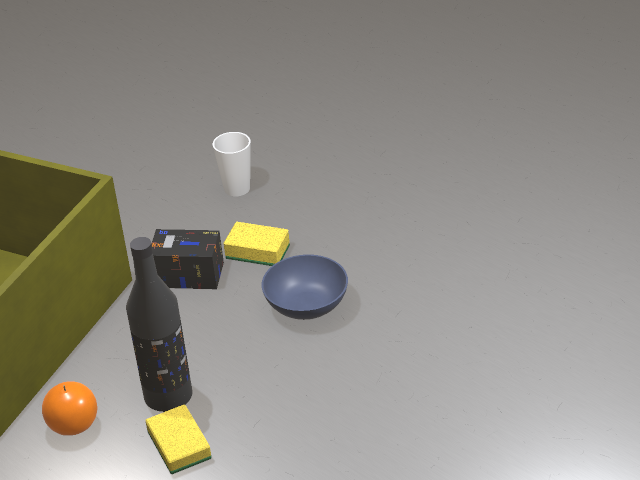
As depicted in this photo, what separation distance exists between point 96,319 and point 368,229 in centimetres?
50.3

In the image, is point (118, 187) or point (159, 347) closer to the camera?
point (159, 347)

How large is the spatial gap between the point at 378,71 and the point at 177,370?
3.271 feet

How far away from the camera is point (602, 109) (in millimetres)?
2703

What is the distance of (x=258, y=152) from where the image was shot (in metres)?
2.662

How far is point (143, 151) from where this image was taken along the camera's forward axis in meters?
2.689

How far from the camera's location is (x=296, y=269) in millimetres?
2338

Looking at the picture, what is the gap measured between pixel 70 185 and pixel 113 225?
0.316 ft

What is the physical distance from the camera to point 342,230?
245.8 cm

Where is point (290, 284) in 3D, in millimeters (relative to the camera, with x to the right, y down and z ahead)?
(-49, 75, 2334)

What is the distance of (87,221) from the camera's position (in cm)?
221.0

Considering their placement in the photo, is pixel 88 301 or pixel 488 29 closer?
pixel 88 301

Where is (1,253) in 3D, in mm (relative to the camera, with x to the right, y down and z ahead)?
(-563, 24, 2463)

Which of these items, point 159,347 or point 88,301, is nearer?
point 159,347

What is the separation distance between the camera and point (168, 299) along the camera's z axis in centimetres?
202.8

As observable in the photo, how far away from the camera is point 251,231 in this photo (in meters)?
2.414

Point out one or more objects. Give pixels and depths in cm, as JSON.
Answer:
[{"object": "box", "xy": [188, 258], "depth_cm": 231.7}, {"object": "sponge", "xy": [256, 243], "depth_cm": 238.7}]

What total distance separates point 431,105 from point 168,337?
92.6 cm
